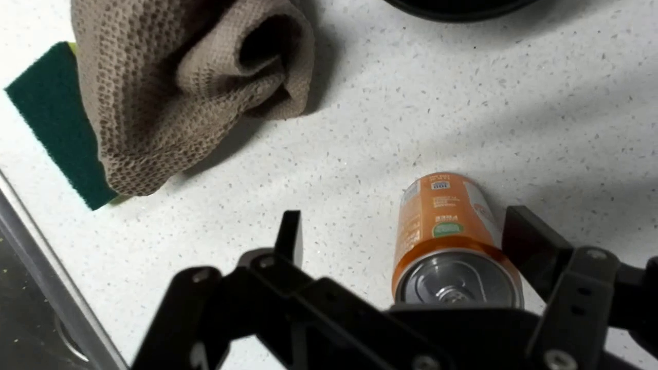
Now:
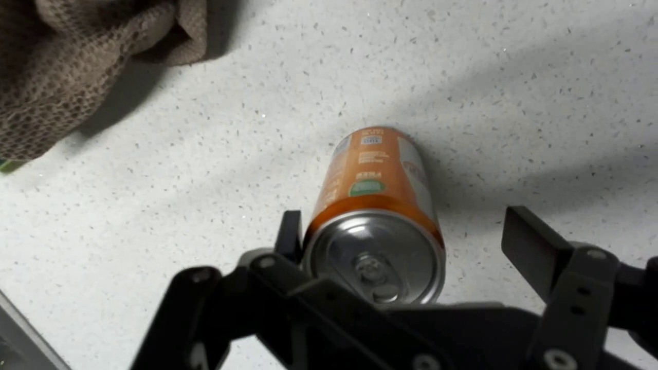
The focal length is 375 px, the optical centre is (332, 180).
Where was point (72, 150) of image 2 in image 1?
[173, 188]
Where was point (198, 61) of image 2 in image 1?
[293, 117]
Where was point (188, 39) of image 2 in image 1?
[288, 99]
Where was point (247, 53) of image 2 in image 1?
[335, 110]
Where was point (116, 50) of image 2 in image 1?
[233, 109]
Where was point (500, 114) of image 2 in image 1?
[565, 169]
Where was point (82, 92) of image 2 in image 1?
[200, 142]
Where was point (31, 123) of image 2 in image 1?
[155, 166]
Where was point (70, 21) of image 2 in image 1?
[204, 88]
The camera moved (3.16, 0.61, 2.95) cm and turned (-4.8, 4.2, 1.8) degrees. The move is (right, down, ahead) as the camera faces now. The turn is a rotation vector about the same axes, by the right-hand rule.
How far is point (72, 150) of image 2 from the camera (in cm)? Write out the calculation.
Same point in image 1: (173, 188)
Lens distortion: small
With the camera's turn undone = (173, 188) rotated by (4.8, -4.2, -1.8) degrees = (139, 162)
Disparity in x = 139 - 72 = 67 px
Pixels from centre = 139 - 332 = -193 px
Depth = (focal length * move right - pixels from centre * move ahead) / disparity = (375 * 3.16 - (-193) * 2.95) / 67 = (1185 - (-569.35)) / 67 = 1754.35 / 67 = 26.2 cm
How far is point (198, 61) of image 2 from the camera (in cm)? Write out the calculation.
Same point in image 1: (293, 117)
Lens distortion: small
With the camera's turn undone = (293, 117) rotated by (4.8, -4.2, -1.8) degrees = (261, 85)
Disparity in x = 261 - 198 = 63 px
Pixels from centre = 261 - 332 = -71 px
Depth = (focal length * move right - pixels from centre * move ahead) / disparity = (375 * 3.16 - (-71) * 2.95) / 63 = (1185 - (-209.45)) / 63 = 1394.45 / 63 = 22.1 cm
